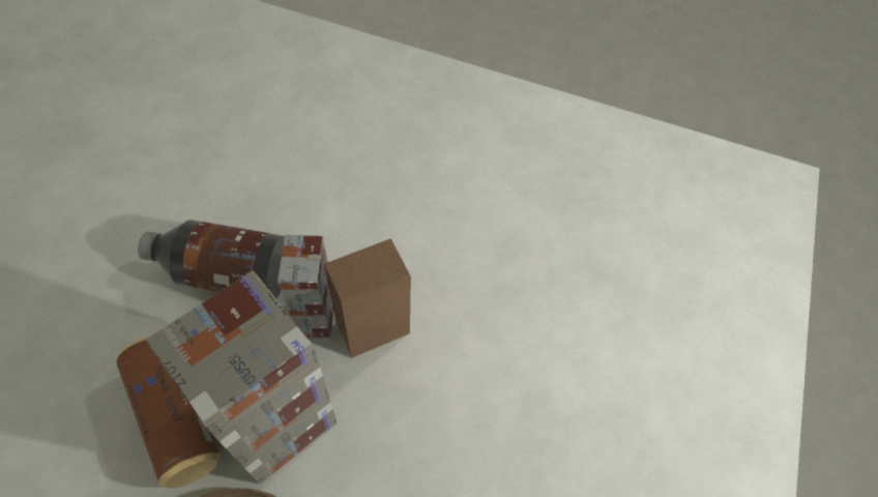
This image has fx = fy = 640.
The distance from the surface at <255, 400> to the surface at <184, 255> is 9.5 inches.
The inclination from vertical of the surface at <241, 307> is 90 degrees.
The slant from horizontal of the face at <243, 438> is 90 degrees.
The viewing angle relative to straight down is 31 degrees.
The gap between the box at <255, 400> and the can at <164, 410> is 0.2 inches.
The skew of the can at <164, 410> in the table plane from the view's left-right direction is 59 degrees.
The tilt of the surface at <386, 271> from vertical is 90 degrees.
